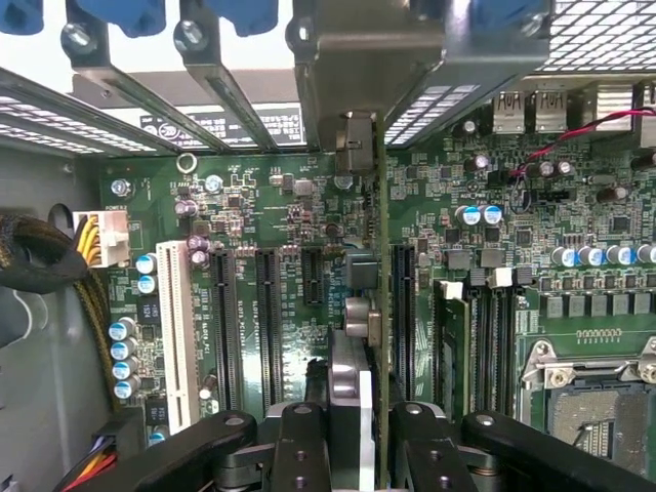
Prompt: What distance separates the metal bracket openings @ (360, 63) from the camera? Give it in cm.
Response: 8

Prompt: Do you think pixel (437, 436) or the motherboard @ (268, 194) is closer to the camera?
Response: pixel (437, 436)

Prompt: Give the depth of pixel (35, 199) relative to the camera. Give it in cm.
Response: 15

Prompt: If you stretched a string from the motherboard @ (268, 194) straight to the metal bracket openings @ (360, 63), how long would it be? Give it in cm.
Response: 11

